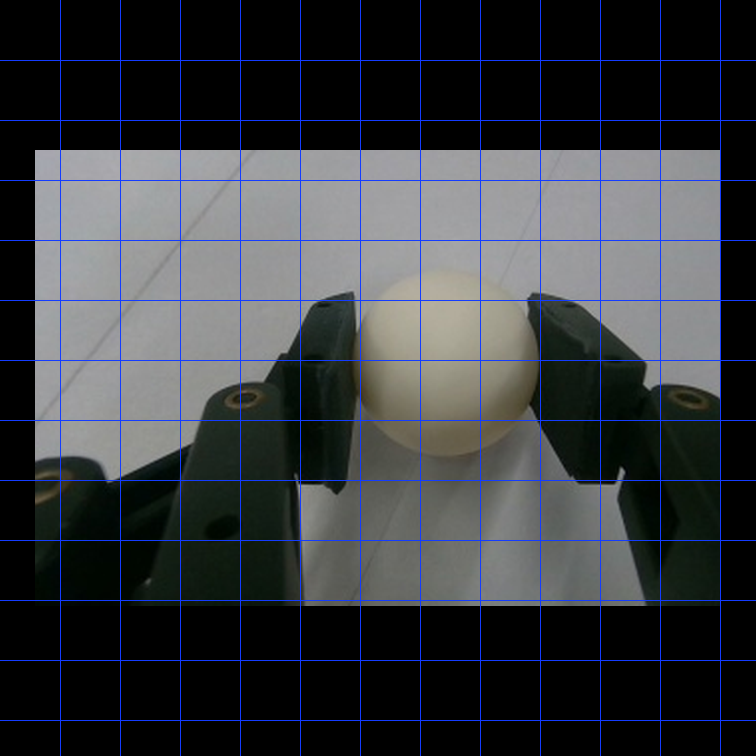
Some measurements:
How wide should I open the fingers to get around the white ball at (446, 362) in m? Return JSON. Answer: {"estimate_m": 0.035}
